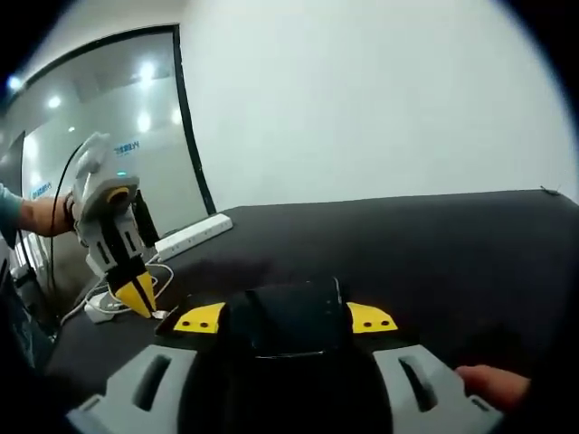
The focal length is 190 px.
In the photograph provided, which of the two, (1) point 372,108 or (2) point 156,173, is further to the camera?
(2) point 156,173

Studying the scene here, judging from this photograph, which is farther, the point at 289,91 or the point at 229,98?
the point at 229,98

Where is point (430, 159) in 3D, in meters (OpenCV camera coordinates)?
(0.249, -0.101, 0.256)

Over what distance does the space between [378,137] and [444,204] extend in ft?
0.58

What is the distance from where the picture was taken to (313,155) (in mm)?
449

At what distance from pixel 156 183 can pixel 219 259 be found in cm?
91.6

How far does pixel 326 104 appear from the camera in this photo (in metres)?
0.36

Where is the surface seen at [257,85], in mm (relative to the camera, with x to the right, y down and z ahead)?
(-94, -403, 480)

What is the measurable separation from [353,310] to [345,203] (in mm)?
328

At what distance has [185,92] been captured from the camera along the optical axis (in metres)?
0.89

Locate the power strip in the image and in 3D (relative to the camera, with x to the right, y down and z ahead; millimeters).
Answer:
(192, 235), at (-222, 43, 404)

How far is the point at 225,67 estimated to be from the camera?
0.55 metres

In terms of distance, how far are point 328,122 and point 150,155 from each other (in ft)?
3.30

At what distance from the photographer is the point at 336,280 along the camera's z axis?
0.12 metres

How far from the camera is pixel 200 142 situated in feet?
3.07

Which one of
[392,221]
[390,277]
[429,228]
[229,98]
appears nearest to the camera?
[390,277]

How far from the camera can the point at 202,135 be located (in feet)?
2.91

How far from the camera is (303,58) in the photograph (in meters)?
0.34
